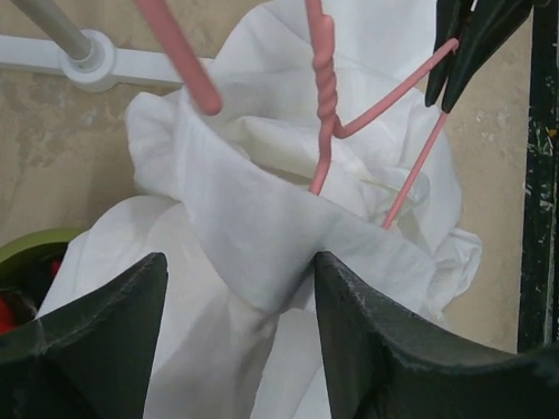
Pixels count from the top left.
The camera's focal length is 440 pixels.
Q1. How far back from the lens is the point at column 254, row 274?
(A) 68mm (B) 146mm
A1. (B) 146mm

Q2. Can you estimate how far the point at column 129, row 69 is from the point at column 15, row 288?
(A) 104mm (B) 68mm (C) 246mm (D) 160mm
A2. (C) 246mm

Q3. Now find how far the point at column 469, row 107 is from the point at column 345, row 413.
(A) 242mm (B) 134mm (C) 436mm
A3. (C) 436mm

